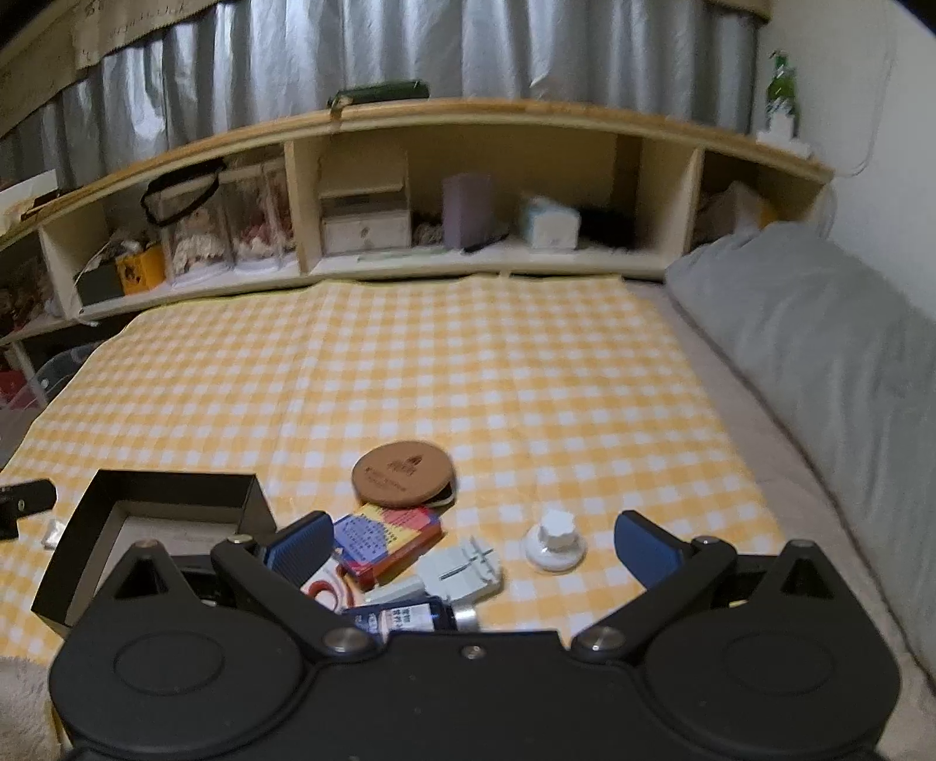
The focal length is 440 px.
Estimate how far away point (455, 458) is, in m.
0.434
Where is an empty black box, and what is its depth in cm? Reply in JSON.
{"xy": [176, 489], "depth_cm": 33.1}
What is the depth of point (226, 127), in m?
0.732
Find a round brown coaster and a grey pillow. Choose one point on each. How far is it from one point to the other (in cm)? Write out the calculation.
Round brown coaster: at (402, 473), depth ~ 39.7 cm
Grey pillow: at (819, 351), depth ~ 41.1 cm
Difference across the image ~ 50.7 cm
Depth difference = 41.1 - 39.7 = 1.4 cm
Distance = sqrt(difference across the image**2 + depth difference**2) = sqrt(50.7**2 + 1.4**2) = 50.7 cm
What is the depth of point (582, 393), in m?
0.505
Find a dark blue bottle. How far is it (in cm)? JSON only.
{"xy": [410, 616], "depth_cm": 25.6}
